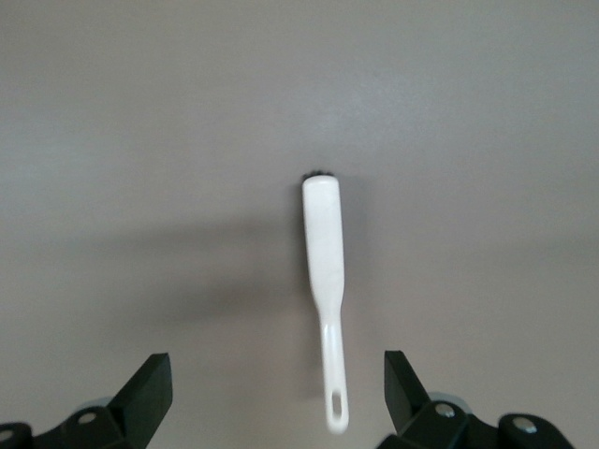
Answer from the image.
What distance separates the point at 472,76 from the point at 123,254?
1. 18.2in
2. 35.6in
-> 1.
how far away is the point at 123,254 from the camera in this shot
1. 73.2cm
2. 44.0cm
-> 2.
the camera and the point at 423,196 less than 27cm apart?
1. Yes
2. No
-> 2.
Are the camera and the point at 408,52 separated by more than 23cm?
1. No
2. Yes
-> 2.
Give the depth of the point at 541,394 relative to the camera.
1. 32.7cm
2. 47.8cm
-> 2.
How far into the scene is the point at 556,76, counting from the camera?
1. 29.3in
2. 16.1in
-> 2.
